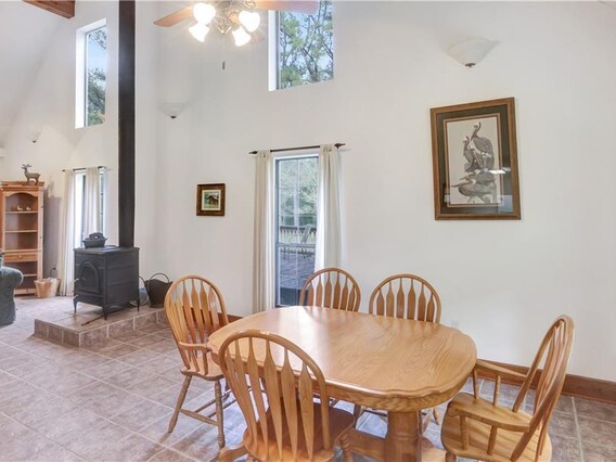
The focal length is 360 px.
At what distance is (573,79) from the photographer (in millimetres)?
2819

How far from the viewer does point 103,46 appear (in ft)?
20.5

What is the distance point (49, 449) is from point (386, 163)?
338 cm

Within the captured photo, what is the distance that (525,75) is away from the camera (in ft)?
9.78

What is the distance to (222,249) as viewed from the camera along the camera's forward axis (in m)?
4.74

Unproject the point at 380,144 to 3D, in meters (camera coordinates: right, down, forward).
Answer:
(0.73, -0.87, 3.61)

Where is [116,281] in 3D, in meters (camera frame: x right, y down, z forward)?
(-2.33, 0.62, 4.48)

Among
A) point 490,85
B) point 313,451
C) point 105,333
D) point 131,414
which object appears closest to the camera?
point 313,451

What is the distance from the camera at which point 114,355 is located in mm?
3748

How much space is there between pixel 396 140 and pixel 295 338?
2331 millimetres

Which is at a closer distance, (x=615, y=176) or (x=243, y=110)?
(x=615, y=176)

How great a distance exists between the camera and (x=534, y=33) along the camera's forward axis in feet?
9.68

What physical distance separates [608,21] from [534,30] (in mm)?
499

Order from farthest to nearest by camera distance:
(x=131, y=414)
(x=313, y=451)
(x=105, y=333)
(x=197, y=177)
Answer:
(x=197, y=177)
(x=105, y=333)
(x=131, y=414)
(x=313, y=451)

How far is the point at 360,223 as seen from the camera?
374 cm

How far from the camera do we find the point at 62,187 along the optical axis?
656cm

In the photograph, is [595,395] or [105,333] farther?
[105,333]

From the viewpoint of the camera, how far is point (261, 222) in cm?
423

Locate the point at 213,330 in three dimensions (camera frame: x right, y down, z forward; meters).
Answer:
(-0.71, 0.75, 2.73)

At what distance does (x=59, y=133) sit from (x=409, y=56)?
6.22 metres

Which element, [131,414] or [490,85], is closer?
[131,414]

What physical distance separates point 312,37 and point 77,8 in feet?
15.5

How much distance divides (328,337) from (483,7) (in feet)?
10.4
